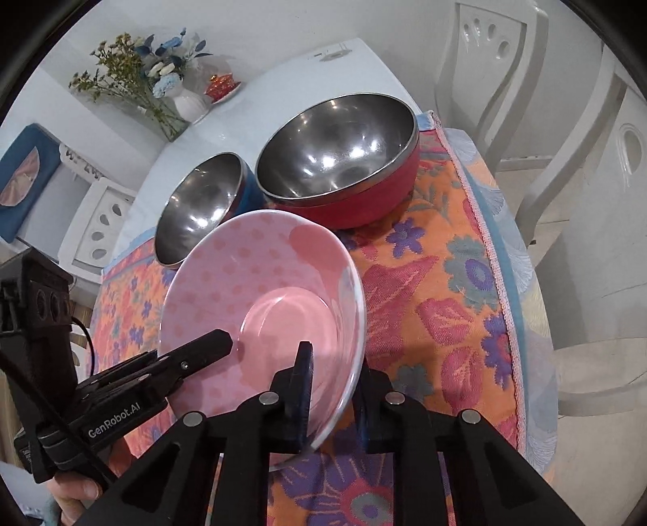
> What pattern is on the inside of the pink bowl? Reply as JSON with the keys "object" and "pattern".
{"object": "pink bowl", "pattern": "polka dots"}
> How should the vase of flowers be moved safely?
Grip the vase firmly around its body and keep it upright, without pulling on the stems.
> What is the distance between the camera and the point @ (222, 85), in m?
0.518
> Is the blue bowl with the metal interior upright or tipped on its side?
Tipped on its side
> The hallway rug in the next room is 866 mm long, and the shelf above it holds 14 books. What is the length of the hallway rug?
866 mm
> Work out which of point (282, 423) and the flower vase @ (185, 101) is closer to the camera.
point (282, 423)
